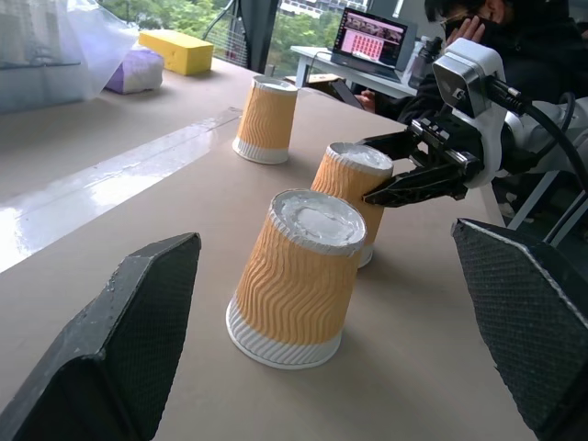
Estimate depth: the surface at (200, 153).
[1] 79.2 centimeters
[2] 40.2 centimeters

2

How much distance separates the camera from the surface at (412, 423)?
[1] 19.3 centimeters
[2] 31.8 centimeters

1

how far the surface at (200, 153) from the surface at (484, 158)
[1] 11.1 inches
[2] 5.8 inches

1

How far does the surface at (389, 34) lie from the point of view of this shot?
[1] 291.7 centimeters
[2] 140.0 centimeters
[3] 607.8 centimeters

2

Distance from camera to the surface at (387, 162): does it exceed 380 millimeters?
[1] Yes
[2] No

2

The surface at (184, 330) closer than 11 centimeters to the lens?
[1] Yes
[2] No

1

